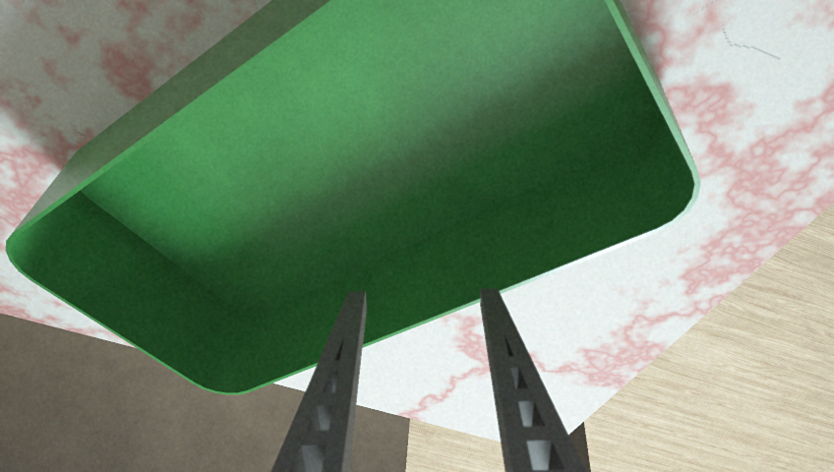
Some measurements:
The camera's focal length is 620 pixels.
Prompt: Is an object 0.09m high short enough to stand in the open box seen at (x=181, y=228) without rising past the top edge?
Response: No.

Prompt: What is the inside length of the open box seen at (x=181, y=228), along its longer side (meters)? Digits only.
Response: 0.22

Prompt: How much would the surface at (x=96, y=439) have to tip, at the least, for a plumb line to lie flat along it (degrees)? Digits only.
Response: 0

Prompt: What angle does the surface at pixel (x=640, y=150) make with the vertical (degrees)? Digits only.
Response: 0

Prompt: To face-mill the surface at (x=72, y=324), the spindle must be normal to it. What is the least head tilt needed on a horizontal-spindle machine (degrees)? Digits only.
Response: 90

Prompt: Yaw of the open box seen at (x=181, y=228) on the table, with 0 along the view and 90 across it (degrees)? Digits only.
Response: 51

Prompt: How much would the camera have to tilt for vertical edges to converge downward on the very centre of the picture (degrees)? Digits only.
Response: 44

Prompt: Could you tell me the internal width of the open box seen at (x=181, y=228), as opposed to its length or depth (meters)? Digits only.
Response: 0.11

